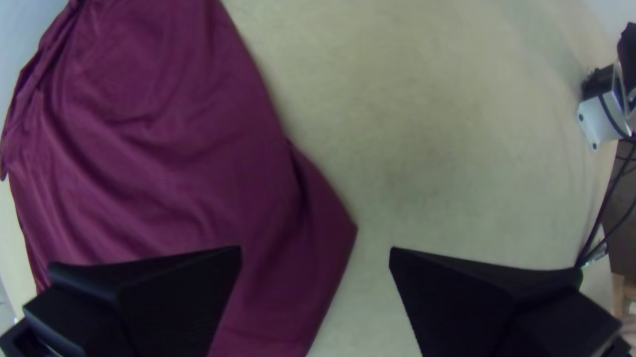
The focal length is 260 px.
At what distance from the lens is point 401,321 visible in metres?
0.161

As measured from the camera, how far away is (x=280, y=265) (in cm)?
15.7

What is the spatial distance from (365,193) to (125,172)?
0.190m

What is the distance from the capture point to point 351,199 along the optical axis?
0.545ft

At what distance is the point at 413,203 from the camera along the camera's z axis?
16.5 centimetres

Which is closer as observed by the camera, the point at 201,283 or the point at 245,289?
the point at 201,283

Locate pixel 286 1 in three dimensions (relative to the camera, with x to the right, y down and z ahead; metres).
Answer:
(-0.025, -0.144, 0.174)

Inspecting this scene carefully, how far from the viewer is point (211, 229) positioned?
16.5cm

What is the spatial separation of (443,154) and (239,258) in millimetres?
146

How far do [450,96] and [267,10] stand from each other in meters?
0.156

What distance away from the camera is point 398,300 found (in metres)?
0.162

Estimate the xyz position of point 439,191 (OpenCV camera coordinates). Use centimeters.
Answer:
(8.4, 0.8, 16.4)

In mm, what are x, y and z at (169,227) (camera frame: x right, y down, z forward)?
(-111, 36, 168)

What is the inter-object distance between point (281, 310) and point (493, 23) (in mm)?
303

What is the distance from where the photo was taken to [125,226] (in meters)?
0.169

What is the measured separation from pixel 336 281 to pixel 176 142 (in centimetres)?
15.0

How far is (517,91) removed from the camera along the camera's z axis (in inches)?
6.50

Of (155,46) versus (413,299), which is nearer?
(413,299)

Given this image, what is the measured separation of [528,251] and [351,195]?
0.164 meters

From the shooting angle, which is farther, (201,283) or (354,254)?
(354,254)

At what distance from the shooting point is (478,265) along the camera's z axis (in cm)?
6.1
